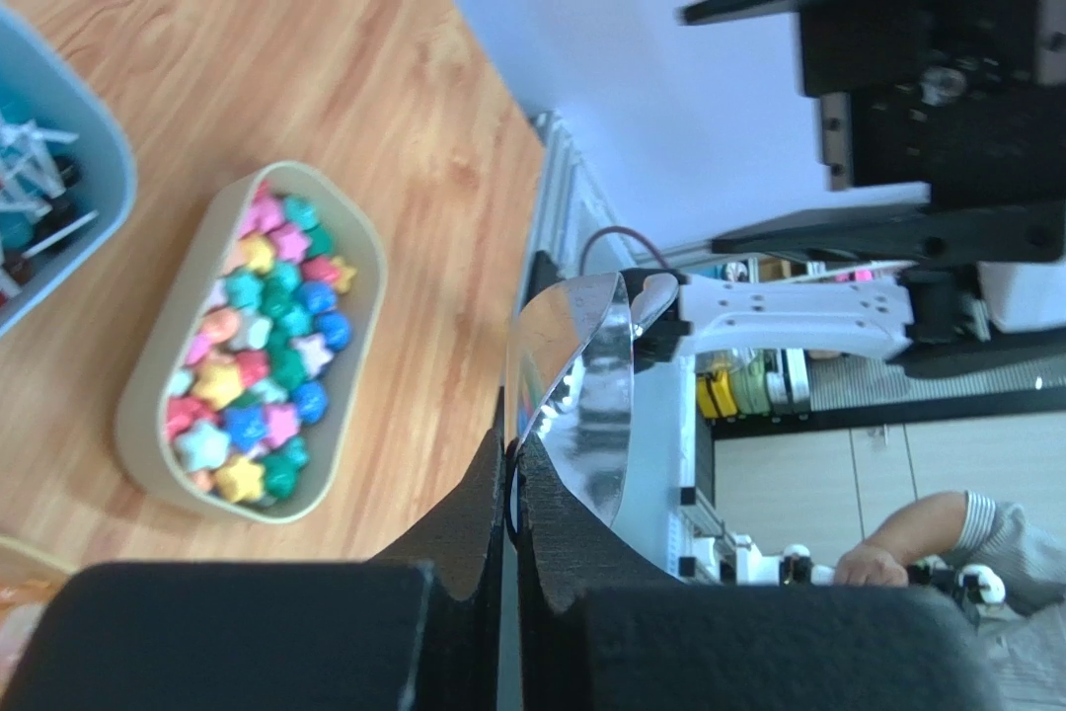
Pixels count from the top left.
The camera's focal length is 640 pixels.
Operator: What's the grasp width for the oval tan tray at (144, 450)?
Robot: around 0.110 metres
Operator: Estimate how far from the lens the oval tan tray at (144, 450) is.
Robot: around 0.269 metres
